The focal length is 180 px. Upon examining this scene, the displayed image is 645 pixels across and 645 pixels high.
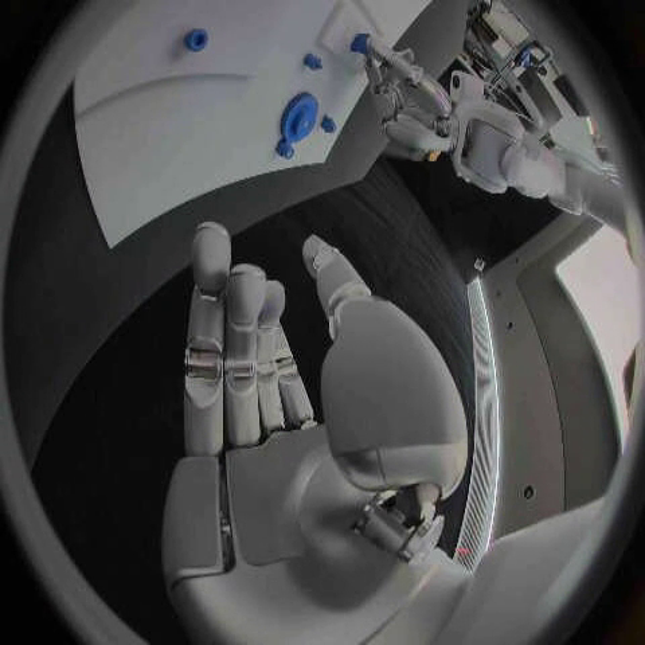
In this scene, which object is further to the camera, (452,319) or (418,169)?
(418,169)

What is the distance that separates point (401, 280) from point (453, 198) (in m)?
1.82

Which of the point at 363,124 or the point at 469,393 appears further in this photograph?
the point at 469,393

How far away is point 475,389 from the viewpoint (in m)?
1.37

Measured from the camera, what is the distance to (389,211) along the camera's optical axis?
158.1cm

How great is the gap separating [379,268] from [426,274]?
0.69 meters

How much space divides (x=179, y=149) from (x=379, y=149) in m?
0.69

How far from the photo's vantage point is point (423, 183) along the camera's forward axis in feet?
6.78

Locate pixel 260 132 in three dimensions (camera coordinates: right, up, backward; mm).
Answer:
(-68, 180, -164)

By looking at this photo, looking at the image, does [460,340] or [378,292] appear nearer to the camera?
[378,292]

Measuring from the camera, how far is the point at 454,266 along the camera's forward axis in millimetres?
2093

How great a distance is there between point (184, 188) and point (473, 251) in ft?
10.67

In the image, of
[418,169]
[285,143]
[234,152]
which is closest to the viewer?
[234,152]

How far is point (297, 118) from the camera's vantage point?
0.17m

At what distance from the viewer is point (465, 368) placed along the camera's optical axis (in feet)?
4.70

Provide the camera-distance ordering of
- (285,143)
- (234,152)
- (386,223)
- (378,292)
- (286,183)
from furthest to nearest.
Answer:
(386,223), (378,292), (286,183), (285,143), (234,152)

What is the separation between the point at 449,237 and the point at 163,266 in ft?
10.30

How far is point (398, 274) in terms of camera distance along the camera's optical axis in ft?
4.34

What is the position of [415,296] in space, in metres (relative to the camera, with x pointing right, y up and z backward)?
(0.808, 0.169, -1.350)

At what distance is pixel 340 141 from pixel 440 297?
170.6 cm

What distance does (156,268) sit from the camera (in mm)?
181

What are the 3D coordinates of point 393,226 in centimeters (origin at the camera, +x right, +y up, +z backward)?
(70.9, 71.6, -152.1)

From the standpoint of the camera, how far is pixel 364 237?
127.2cm
